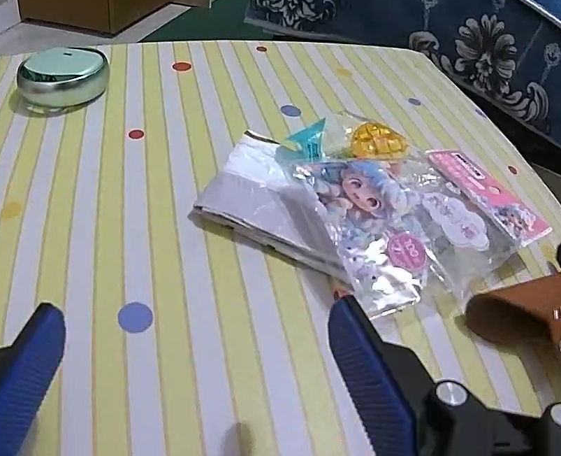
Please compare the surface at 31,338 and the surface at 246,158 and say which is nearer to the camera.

I'd say the surface at 31,338.

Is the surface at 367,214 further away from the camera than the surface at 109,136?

no

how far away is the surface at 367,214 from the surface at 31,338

About 6in.

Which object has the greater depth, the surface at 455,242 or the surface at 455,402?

My answer is the surface at 455,242.

